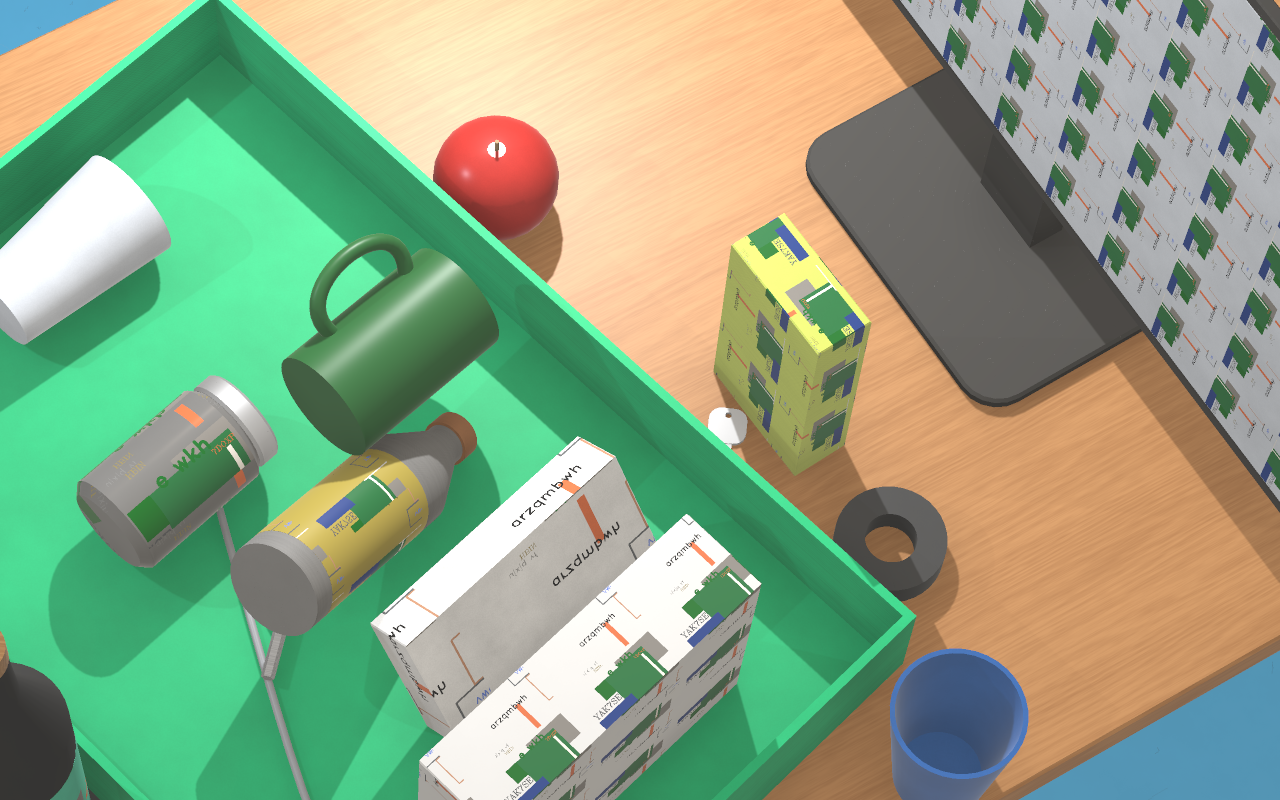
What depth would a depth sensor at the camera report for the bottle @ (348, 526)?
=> 224cm
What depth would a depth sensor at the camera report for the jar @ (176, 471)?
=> 228cm
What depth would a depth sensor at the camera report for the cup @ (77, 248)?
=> 235cm
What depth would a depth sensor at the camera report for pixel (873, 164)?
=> 246cm
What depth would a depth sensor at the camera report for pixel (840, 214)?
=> 245cm
